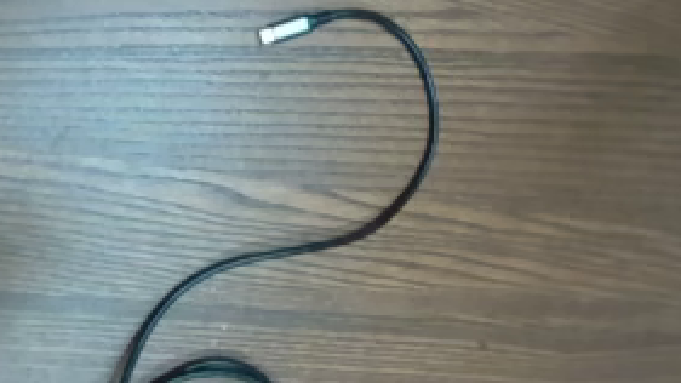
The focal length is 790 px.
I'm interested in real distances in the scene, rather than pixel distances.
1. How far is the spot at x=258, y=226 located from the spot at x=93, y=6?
148 millimeters
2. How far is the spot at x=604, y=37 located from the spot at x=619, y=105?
47 millimeters
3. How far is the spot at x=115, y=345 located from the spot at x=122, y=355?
7 millimeters
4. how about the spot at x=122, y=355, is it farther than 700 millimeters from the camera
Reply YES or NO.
NO
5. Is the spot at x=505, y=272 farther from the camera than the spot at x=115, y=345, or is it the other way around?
the spot at x=505, y=272
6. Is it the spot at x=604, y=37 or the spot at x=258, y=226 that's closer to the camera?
the spot at x=258, y=226
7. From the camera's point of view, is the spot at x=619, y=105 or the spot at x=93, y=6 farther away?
the spot at x=619, y=105
